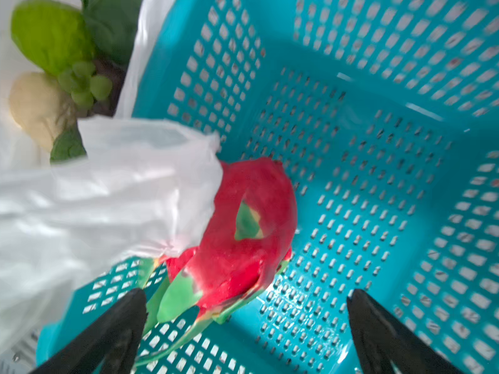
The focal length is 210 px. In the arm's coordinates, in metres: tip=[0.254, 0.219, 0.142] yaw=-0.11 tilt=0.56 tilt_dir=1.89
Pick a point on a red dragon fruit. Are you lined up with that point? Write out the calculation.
Red dragon fruit: pixel (249, 220)
Going straight down, the gripper lands at: (261, 269)
Offset right in the image ~ -0.006 m
Offset up in the image ~ 0.029 m
Image right, in the arm's axes = (cos(yaw), sin(yaw)) = (cos(-0.11), sin(-0.11)) = (0.994, -0.110)
Image up, in the arm's axes = (-sin(yaw), cos(yaw)) = (0.110, 0.994)
Move = offset right * image right + offset up * image up = -0.006 * (0.994, -0.110) + 0.029 * (0.110, 0.994) = (-0.003, 0.029) m
Goal = tip + move = (0.254, 0.219) + (-0.003, 0.029) = (0.251, 0.248) m
Distance to move = sqrt((-0.003)**2 + 0.029**2) = 0.029 m
Lined up (within 0.02 m)? 0.029 >= 0.02, so no
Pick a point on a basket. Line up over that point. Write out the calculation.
Basket: pixel (372, 162)
Going straight down, the gripper lands at: (261, 269)
Offset right in the image ~ 0.091 m
Offset up in the image ~ 0.069 m
Image right, in the arm's axes = (cos(yaw), sin(yaw)) = (cos(-0.11), sin(-0.11)) = (0.994, -0.110)
Image up, in the arm's axes = (-sin(yaw), cos(yaw)) = (0.110, 0.994)
Move = offset right * image right + offset up * image up = 0.091 * (0.994, -0.110) + 0.069 * (0.110, 0.994) = (0.098, 0.059) m
Goal = tip + move = (0.254, 0.219) + (0.098, 0.059) = (0.352, 0.278) m
Distance to move = sqrt(0.098**2 + 0.059**2) = 0.114 m
Lined up before the move (within 0.02 m)? 0.114 >= 0.02, so no
